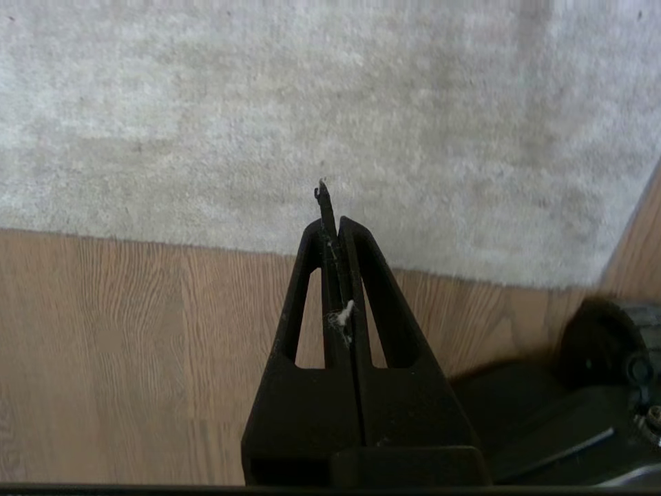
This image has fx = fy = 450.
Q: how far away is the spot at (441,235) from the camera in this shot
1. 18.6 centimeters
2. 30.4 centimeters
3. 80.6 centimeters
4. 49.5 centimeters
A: 4
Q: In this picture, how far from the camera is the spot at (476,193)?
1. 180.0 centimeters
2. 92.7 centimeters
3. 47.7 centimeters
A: 3
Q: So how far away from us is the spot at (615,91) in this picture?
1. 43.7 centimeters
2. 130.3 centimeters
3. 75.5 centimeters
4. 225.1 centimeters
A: 1
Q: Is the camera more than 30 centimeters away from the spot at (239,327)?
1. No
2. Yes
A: 2
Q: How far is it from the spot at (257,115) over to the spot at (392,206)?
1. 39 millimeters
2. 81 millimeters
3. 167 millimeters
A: 3
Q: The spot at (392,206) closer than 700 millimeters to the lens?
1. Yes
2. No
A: 1
